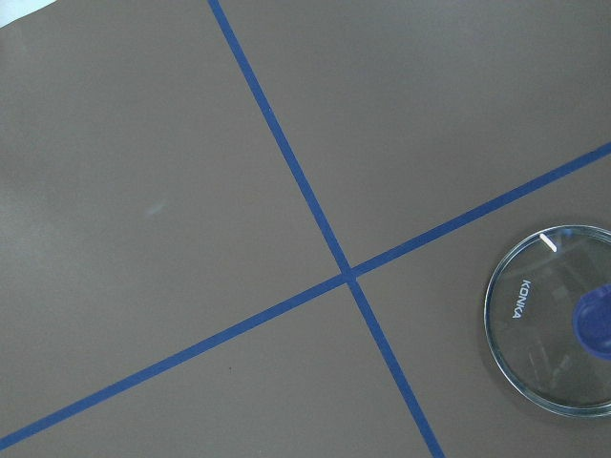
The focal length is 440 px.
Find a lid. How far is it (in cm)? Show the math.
Position in the image: (553, 325)
Opposite edges: (547, 228), (547, 409)
Span in pixels = 409 − 228 = 181 px
True span ≈ 16.5 cm
Depth = focal length × true span / span in pixels = 440 × 16.5 / 181 = 40.1 cm
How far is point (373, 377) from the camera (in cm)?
40.9
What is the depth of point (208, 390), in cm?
41.4
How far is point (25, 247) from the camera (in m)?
0.438
